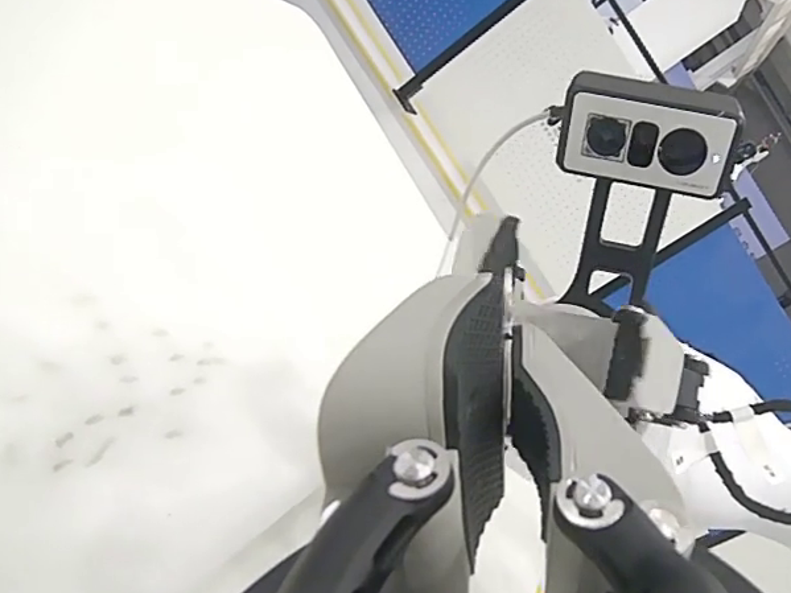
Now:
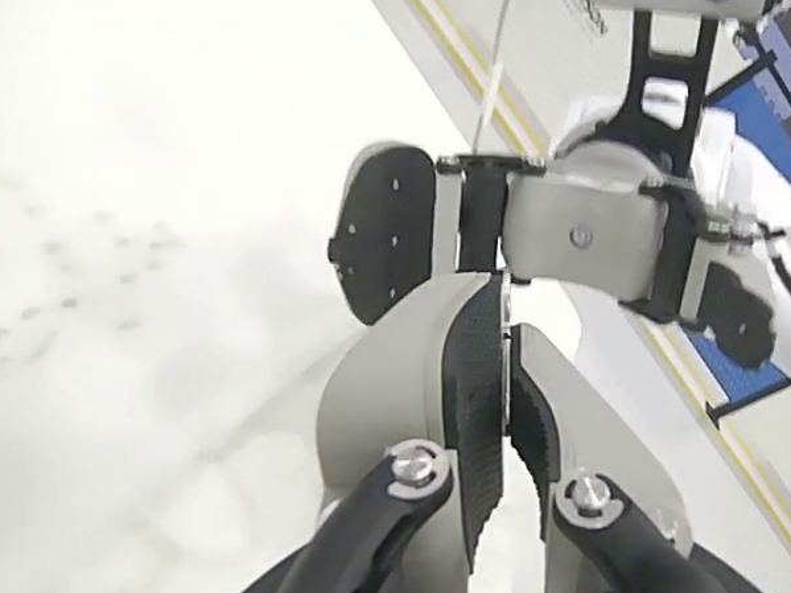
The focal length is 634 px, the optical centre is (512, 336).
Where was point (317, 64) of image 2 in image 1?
[344, 200]
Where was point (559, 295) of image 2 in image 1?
hidden
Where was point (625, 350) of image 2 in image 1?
hidden
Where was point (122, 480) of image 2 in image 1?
[154, 580]
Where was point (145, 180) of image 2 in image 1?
[195, 300]
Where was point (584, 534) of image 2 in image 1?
on the gripper
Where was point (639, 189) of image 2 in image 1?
moved
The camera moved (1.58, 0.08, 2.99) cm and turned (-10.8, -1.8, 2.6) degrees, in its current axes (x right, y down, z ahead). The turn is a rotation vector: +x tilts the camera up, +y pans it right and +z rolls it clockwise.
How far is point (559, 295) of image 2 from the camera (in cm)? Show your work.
In image 1: hidden, so can't triangulate
Estimated depth ≈ 72.0 cm
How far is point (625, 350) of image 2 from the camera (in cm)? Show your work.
In image 1: hidden, so can't triangulate
Estimated depth ≈ 316.3 cm
